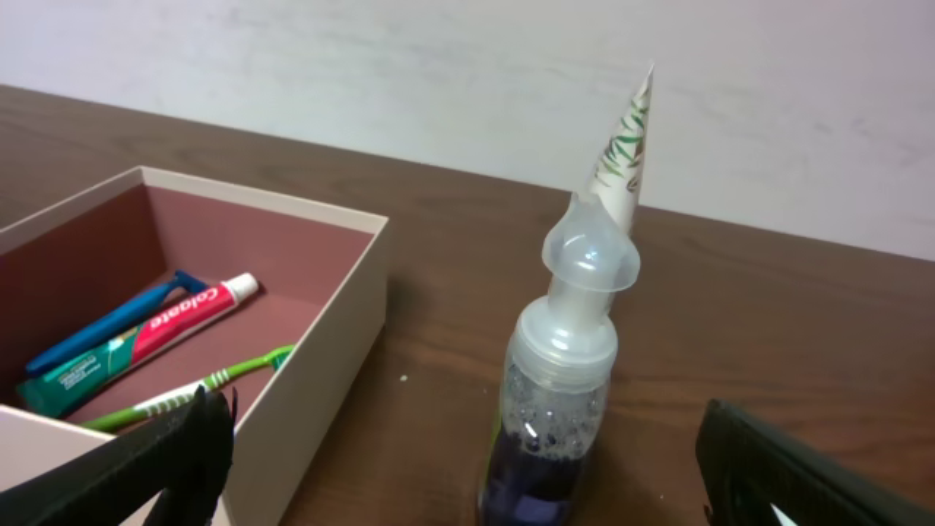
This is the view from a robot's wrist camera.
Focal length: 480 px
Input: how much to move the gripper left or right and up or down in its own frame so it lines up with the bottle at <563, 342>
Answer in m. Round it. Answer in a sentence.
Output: In the end effector's frame, pointing the fingers straight at the bottle at <563, 342> calls for a shift of 0.04 m to the right and 0.03 m down.
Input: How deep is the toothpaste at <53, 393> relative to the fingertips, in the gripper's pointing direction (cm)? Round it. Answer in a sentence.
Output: Only counting the approach direction, the toothpaste at <53, 393> is forward of the fingertip plane by 14 cm.
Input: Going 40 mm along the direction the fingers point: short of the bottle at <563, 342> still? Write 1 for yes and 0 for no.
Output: 1
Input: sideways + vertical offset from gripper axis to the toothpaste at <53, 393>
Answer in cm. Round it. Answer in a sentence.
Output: To center the toothpaste at <53, 393> on the tool axis, the gripper moves 23 cm to the left and 11 cm down.
